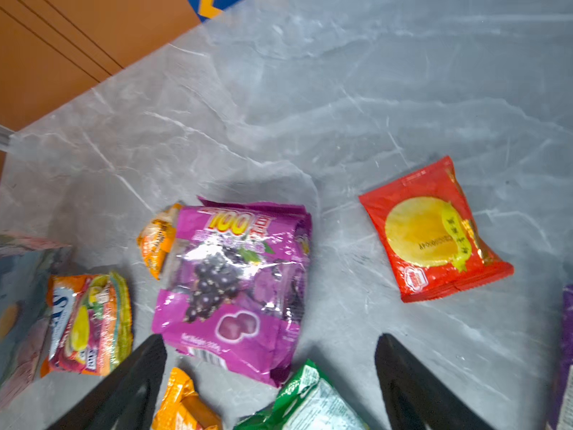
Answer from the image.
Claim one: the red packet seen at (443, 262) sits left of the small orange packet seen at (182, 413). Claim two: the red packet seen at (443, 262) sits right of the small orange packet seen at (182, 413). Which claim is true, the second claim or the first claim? the second claim
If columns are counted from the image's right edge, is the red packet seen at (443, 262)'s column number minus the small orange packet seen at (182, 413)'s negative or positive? negative
